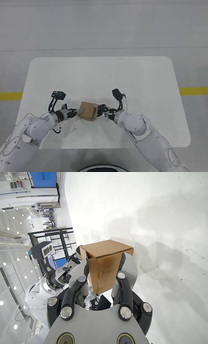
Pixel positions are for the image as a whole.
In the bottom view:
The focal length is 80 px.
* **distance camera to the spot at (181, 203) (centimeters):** 8.2
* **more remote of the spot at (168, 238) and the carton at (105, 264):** carton at (105, 264)
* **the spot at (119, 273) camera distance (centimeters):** 8.4
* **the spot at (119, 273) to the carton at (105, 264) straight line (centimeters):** 5.8
